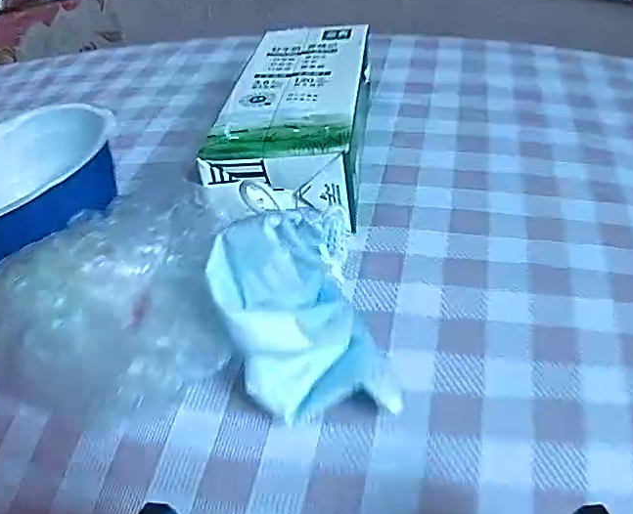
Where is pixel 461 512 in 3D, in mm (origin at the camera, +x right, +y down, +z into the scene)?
(36, 63, 136)

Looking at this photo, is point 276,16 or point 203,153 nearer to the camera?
point 203,153

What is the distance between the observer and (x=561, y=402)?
6.16 inches

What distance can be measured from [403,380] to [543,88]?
0.21 m

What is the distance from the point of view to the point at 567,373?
164 millimetres

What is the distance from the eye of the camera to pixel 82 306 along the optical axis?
0.15 meters

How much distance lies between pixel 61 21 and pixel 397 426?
490 mm

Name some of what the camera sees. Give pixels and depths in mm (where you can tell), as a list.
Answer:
- crumpled blue face mask (296, 316): 154 mm
- tub (22, 189)
- plastic wad (111, 296): 154 mm
- green carton (296, 110): 219 mm

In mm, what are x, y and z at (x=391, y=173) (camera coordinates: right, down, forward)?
(31, -36, 251)

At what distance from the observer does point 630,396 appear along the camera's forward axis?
0.506 ft

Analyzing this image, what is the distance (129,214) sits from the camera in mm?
172

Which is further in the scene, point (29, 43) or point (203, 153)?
point (29, 43)

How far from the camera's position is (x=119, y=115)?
32.7 centimetres

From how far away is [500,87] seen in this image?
0.31 m

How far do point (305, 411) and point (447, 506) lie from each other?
1.85 inches

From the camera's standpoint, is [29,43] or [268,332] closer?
[268,332]

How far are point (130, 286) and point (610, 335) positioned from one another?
0.473 feet

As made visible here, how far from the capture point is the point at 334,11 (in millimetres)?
433
